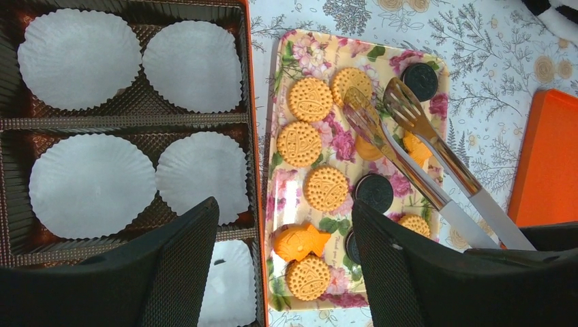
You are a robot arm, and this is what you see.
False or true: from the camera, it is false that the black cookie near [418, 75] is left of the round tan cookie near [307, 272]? true
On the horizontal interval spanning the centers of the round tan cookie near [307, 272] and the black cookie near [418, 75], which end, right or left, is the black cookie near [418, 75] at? right
